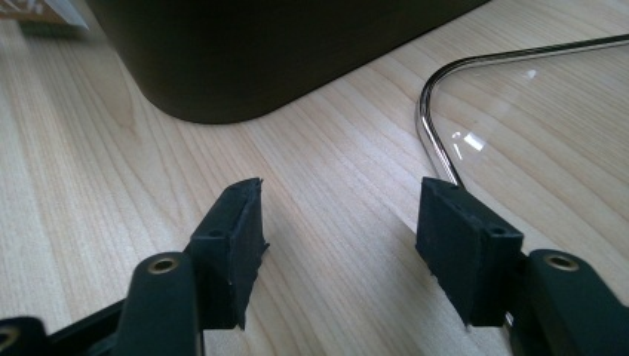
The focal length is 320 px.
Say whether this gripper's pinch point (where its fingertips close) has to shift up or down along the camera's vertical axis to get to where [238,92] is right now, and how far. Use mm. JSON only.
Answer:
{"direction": "up", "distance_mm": 38}

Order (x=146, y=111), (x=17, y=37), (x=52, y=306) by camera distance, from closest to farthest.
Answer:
1. (x=52, y=306)
2. (x=146, y=111)
3. (x=17, y=37)

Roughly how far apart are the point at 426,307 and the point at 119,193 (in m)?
0.111

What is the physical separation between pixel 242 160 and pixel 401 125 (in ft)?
0.217

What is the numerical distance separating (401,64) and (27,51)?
18.4cm

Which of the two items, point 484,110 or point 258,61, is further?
point 484,110

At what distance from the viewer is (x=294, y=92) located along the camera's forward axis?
0.442ft

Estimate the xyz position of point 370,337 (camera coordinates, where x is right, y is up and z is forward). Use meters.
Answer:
(0.016, -0.046, 0.092)

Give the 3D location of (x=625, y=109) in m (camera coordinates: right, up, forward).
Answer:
(0.134, 0.030, 0.138)

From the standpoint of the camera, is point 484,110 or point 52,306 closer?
point 52,306

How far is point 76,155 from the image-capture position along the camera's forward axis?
0.412ft

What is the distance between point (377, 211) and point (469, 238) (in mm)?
48

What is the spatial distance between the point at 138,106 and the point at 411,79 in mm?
122

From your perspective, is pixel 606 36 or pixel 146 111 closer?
pixel 146 111

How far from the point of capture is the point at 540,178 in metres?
0.120

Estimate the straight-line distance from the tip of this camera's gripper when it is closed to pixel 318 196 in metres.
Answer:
0.008

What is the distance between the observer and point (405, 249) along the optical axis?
0.346ft

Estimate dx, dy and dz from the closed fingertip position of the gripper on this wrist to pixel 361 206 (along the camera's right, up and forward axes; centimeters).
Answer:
(0.8, -0.4, 0.2)

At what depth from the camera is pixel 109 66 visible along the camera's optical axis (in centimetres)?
15.3

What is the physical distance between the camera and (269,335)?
0.302 ft

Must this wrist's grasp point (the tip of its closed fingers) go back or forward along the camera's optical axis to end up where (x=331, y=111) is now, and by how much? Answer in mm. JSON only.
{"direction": "forward", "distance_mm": 25}

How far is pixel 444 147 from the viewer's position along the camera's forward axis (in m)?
0.126

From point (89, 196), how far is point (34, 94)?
6.8cm

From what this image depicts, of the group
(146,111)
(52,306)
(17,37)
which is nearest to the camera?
(52,306)

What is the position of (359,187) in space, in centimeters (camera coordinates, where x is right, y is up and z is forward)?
(1.7, -0.4, 11.8)

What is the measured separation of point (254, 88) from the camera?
120 mm

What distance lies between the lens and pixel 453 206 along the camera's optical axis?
0.074 metres
